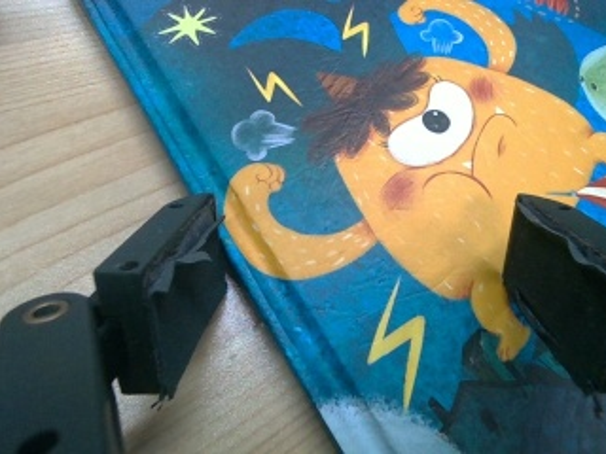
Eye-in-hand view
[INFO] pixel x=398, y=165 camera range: 0.12 metres
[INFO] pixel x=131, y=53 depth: 0.15 metres
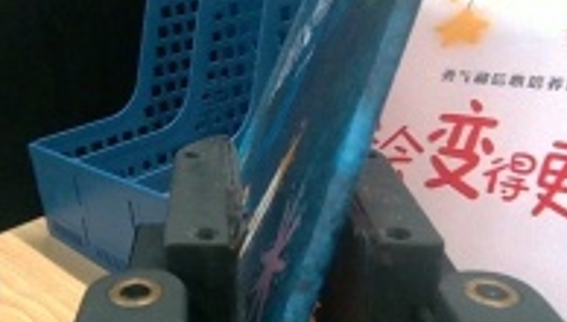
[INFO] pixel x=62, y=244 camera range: 0.56 metres
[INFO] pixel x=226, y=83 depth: 0.58 metres
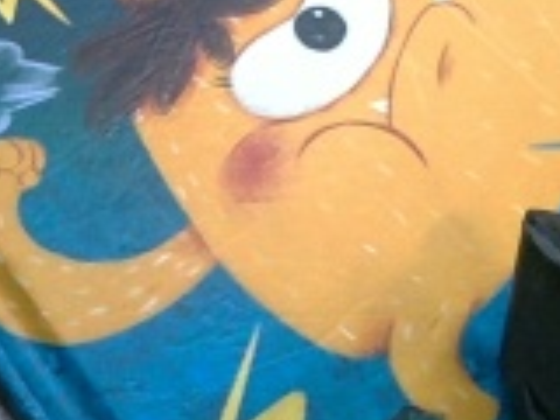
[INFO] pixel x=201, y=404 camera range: 0.12 metres
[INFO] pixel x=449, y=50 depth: 0.14 metres
